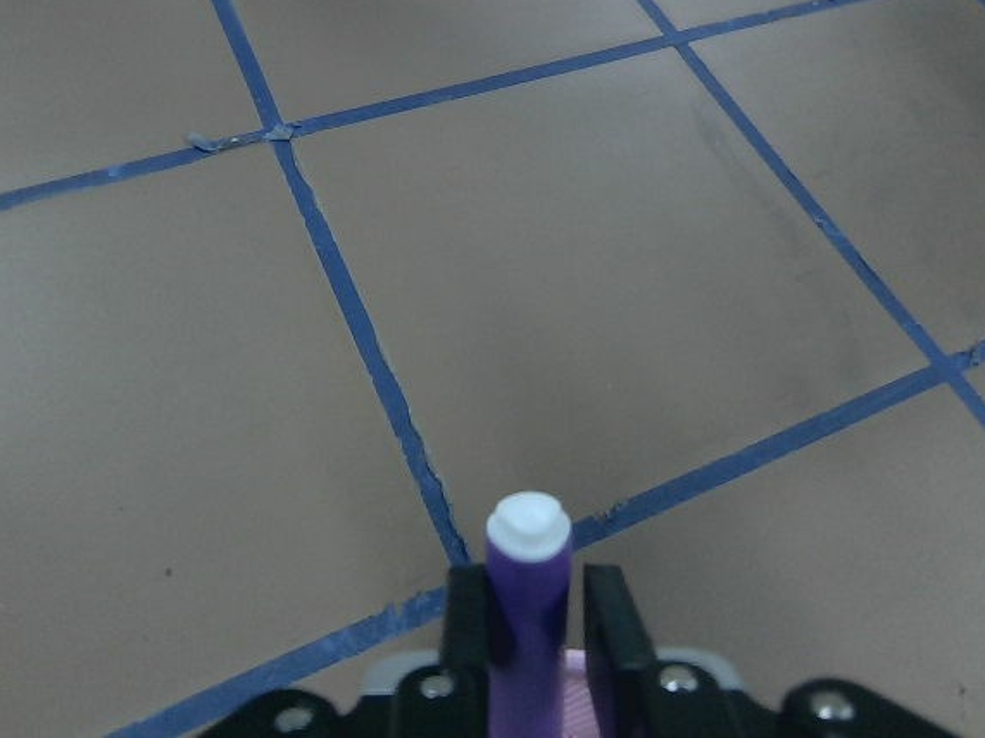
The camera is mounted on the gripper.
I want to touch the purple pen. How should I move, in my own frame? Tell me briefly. Looks like 0.2 cm left, 2.2 cm up and 1.2 cm back.
